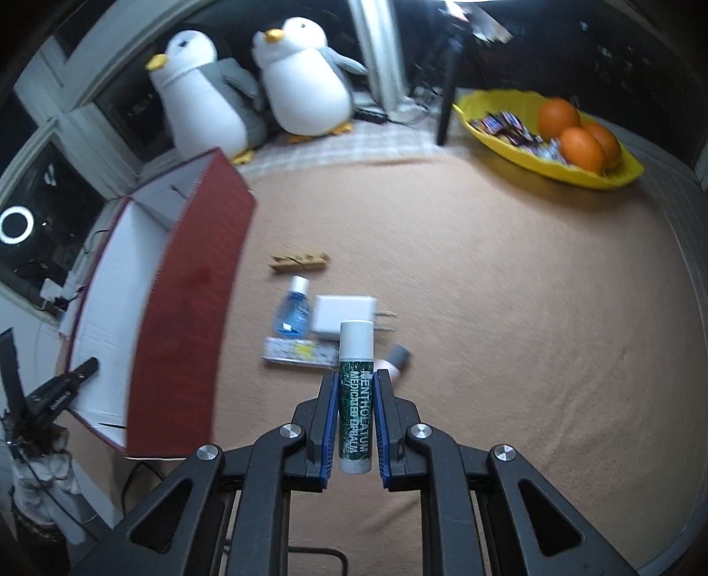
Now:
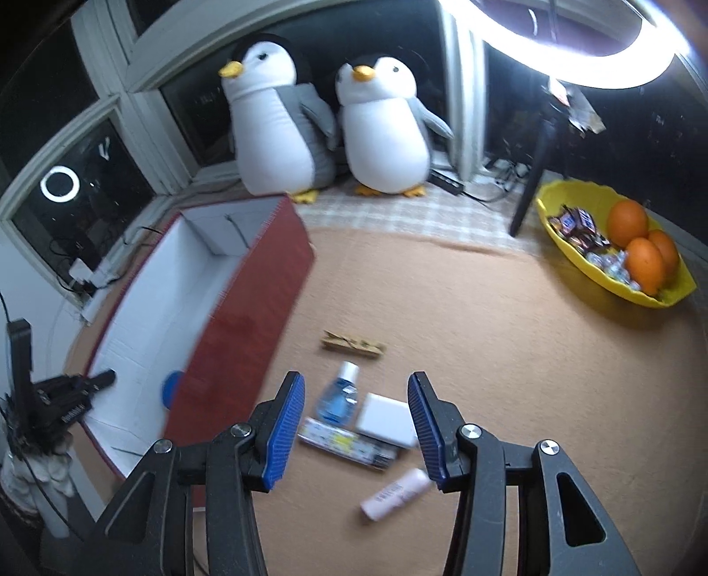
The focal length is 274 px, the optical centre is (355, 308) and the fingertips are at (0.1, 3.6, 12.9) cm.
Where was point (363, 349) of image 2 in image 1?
[309, 263]
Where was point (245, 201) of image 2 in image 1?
[183, 167]
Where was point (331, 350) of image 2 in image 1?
[280, 273]
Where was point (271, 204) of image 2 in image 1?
[205, 160]
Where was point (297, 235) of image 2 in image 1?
[234, 182]
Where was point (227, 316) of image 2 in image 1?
[179, 269]
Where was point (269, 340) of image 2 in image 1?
[223, 277]
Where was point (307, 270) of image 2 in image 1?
[250, 214]
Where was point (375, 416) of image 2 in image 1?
[328, 315]
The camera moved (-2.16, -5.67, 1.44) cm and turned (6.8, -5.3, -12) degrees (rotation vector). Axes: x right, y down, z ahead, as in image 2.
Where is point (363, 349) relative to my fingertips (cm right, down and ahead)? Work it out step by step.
Match in image 1: (309, 263)
Lens distortion: small
Corrected for the turn = (309, 263) rotated by (-6.8, 5.3, 12) degrees = (342, 290)
Shift in y = 290 - 349 = -59 px
Pixels from centre = 290 - 308 = -18 px
Depth = (focal length * move down - pixels from centre * move ahead) / shift = (274 * (-5.67) - (-18) * 1.44) / (-59) = (-1553.58 - (-25.92)) / (-59) = -1527.66 / (-59) = 25.9 cm
Right of the camera = (x - centre x) * depth / focal length = (363 - 355) * 25.9 / 274 = 0.8 cm
Down from the camera = (y - centre y) * depth / focal length = (349 - 308) * 25.9 / 274 = 3.9 cm
From the fingertips = (right, down, depth) - fingertips = (0.8, 3.9, 25.9) - (0.1, 3.6, 12.9) = (0.7, 0.3, 13.0) cm
If I closed now, would that point be between the fingertips? no
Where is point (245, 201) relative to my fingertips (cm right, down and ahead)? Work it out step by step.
Match in image 1: (183, 167)
Lens distortion: too large to triangulate
Depth by eye ~ 27.3 cm
Right of the camera ~ -12.3 cm
Down from the camera ~ -11.9 cm
From the fingertips = (right, down, depth) - fingertips = (-12.3, -11.9, 27.3) - (0.1, 3.6, 12.9) = (-12.4, -15.5, 14.4) cm
If I closed now, would that point be between the fingertips? no
